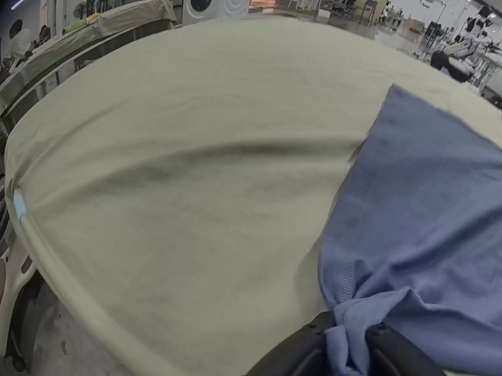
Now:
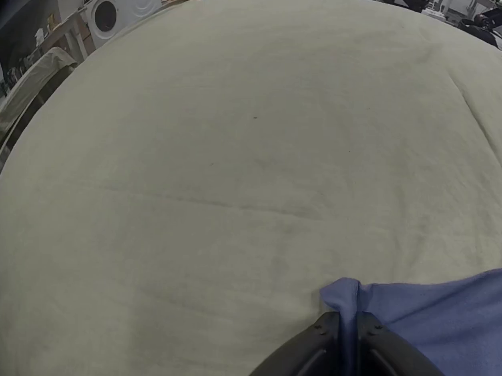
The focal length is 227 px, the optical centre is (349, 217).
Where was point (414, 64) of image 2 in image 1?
[428, 93]
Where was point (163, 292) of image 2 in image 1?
[317, 97]
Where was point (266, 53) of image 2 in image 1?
[356, 65]
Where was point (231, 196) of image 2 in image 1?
[346, 92]
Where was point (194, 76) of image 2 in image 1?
[322, 59]
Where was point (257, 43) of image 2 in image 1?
[351, 60]
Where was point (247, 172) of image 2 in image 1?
[352, 90]
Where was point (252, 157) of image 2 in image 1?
[354, 88]
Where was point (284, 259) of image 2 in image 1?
[364, 107]
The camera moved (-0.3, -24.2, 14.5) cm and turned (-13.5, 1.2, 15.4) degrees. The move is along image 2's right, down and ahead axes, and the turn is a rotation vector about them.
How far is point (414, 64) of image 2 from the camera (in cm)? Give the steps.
Match in image 1: (428, 93)
Lens distortion: too large to triangulate
Estimated depth ≈ 25.0 cm
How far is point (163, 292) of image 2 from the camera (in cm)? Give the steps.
Match in image 1: (317, 97)
Lens distortion: too large to triangulate
Estimated depth ≈ 8.6 cm
